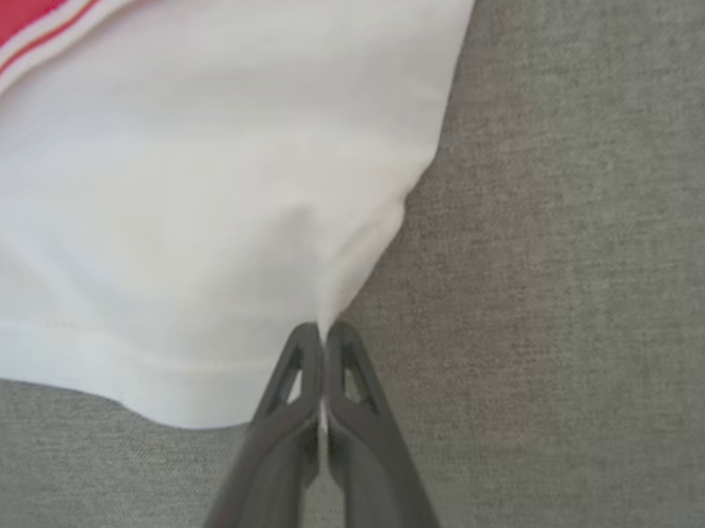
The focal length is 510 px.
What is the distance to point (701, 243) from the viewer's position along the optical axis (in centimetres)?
10.7

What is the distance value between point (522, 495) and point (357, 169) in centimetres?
8.8

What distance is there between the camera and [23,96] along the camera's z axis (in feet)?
0.367

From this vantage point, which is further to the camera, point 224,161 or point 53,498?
point 53,498

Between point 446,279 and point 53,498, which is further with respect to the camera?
point 53,498

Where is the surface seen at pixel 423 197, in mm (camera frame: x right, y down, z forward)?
(16, -14, 112)

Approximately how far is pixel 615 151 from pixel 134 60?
10.1 centimetres

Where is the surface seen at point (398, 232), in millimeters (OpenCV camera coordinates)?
(10, -7, 114)

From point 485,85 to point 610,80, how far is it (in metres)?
0.024

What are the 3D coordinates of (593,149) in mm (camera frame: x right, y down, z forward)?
(49, -23, 105)

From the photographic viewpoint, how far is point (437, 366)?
4.69 inches

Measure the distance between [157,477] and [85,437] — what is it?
23mm

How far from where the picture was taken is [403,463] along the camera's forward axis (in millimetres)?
67

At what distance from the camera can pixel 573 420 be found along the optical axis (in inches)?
4.62

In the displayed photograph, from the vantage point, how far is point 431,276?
0.378ft

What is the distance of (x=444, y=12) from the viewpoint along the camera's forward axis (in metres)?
0.101

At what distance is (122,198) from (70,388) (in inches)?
2.07

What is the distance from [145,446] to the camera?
13.3 centimetres

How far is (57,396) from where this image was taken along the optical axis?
0.133m

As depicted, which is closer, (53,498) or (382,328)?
(382,328)

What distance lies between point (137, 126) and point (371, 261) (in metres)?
0.060
